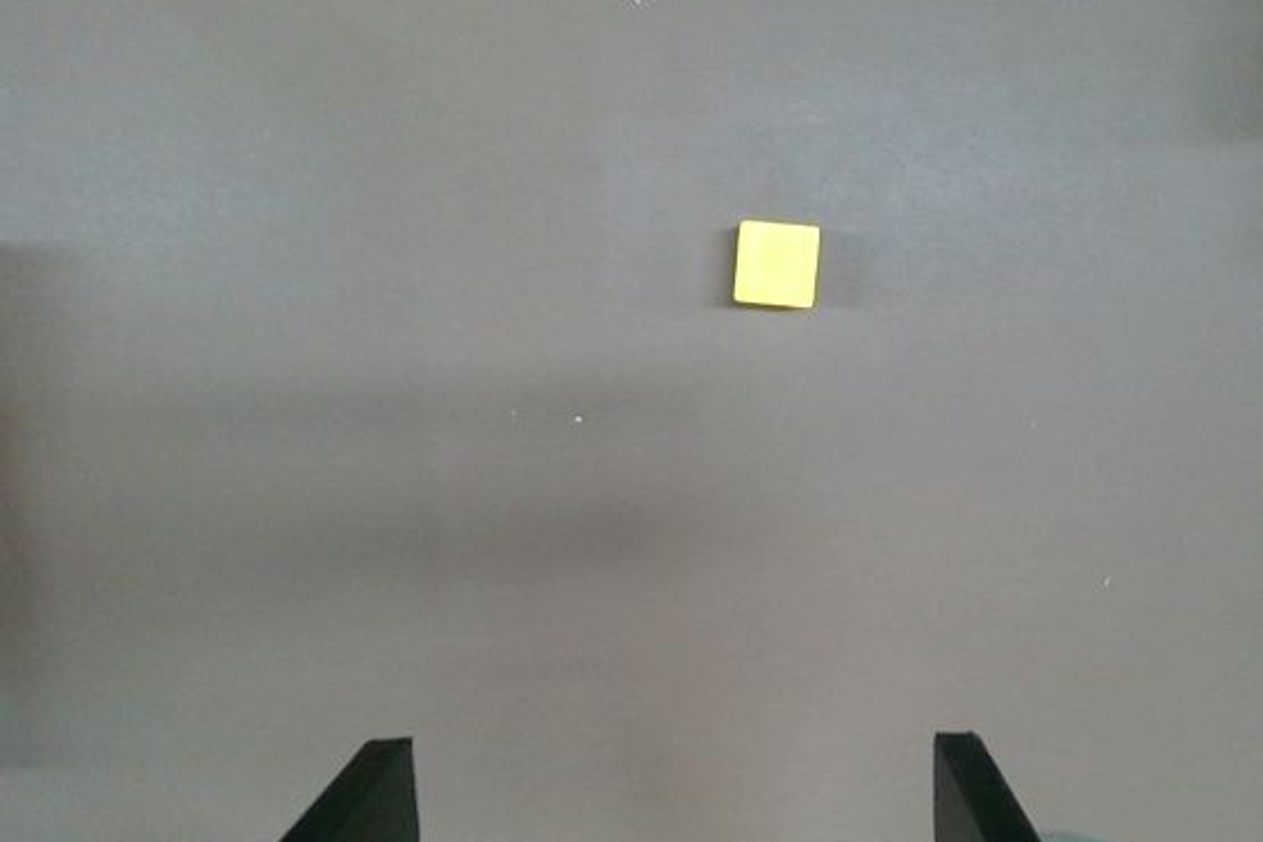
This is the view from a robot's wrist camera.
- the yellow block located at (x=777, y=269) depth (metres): 0.559
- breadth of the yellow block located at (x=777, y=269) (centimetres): 4.9
